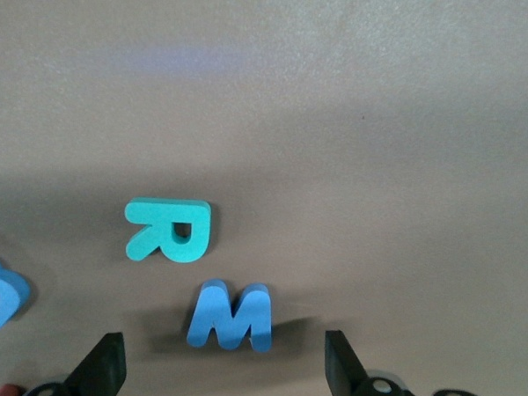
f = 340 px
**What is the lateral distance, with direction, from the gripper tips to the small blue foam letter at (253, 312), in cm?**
1.3 cm right

